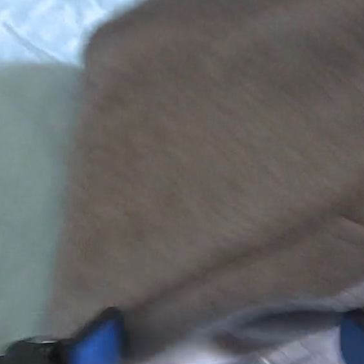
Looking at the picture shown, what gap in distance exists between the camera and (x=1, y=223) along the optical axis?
0.260 m

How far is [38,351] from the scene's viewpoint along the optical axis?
0.308 ft

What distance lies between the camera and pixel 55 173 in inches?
11.50

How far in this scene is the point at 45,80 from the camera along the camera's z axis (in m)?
0.355

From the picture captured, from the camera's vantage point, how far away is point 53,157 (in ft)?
0.987

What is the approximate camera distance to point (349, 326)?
0.124 metres

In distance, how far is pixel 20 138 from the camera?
0.308 meters

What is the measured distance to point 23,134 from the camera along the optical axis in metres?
0.312
